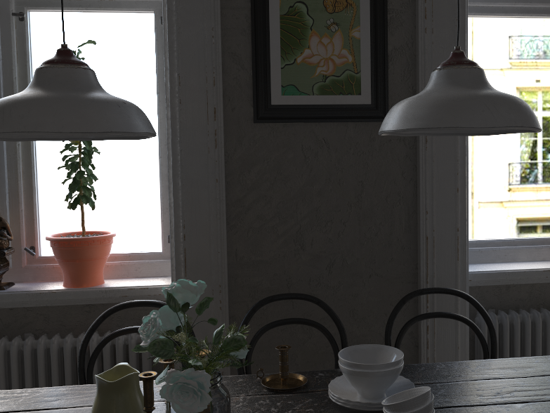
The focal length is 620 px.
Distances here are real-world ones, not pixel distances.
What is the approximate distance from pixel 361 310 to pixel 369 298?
0.06 meters

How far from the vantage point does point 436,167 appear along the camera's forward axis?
2.38 metres

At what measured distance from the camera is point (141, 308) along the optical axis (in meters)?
2.59

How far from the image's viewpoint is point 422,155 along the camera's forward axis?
2.37 metres

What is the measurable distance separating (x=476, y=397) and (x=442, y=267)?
0.77 meters

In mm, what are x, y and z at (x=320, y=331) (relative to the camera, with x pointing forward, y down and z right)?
(2429, 490, 179)

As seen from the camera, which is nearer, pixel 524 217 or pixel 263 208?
pixel 263 208

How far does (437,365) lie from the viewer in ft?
6.49

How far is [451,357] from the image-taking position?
8.01 ft

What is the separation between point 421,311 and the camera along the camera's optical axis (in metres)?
2.41

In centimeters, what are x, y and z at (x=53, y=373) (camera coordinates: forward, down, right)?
(248, 65, -85)

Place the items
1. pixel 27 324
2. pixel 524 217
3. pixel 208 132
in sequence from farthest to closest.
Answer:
1. pixel 524 217
2. pixel 27 324
3. pixel 208 132

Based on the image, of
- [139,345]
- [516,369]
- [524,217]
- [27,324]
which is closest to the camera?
[139,345]

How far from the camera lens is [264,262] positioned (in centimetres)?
239

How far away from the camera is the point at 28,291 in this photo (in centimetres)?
251

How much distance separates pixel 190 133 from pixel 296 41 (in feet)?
1.74

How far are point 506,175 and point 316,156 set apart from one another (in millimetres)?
4723

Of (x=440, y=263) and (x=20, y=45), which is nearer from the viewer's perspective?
(x=440, y=263)

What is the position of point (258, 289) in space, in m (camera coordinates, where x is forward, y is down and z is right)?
(2.40, 0.32, -0.06)

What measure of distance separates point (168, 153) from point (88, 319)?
31.0 inches

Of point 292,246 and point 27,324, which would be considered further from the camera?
point 27,324

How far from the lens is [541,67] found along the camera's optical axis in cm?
644

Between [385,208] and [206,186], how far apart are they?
692mm
